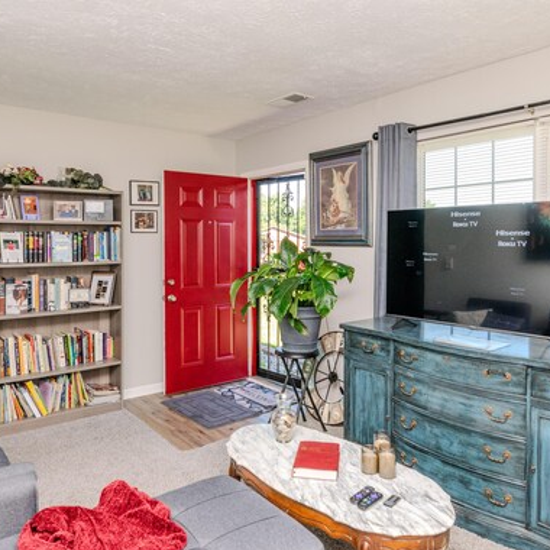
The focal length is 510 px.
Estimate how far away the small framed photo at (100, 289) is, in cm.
436.7
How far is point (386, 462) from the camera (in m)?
2.127
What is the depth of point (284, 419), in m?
2.516
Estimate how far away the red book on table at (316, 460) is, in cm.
223.0
